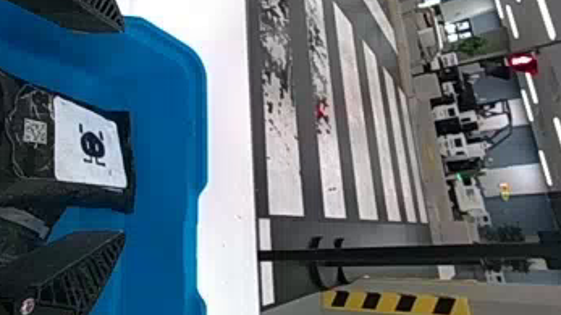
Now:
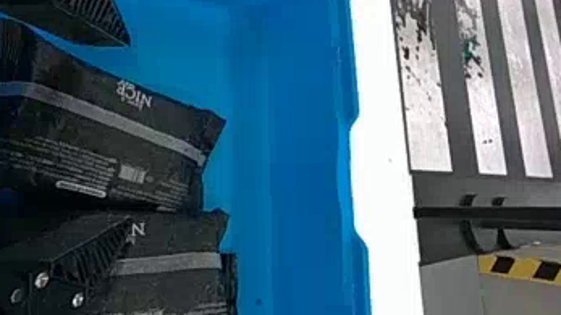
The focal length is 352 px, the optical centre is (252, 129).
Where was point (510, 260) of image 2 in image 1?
[345, 294]
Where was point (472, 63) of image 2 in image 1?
[322, 121]
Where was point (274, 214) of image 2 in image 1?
[122, 277]
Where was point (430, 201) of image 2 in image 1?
[285, 244]
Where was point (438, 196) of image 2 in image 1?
[292, 239]
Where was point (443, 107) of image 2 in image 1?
[299, 157]
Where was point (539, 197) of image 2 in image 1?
[368, 237]
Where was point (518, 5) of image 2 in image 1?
[356, 77]
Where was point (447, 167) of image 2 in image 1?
[299, 212]
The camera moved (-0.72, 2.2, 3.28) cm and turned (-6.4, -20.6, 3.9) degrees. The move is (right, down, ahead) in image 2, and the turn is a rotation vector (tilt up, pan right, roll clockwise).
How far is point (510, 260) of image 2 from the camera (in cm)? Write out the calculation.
Match in image 1: (345, 294)
Lens distortion: small
Corrected for the turn = (345, 294) rotated by (6.4, 20.6, -3.9) degrees = (505, 261)
Parallax in x = 505 - 510 = -5 px, too small to triangulate
Depth by eye ≈ 185.5 cm
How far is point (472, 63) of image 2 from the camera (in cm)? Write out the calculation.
Match in image 1: (322, 121)
Lens distortion: small
Corrected for the turn = (322, 121) rotated by (6.4, 20.6, -3.9) degrees = (470, 66)
Parallax in y = 66 - 63 = 3 px, too small to triangulate
Depth by eye ≈ 235.4 cm
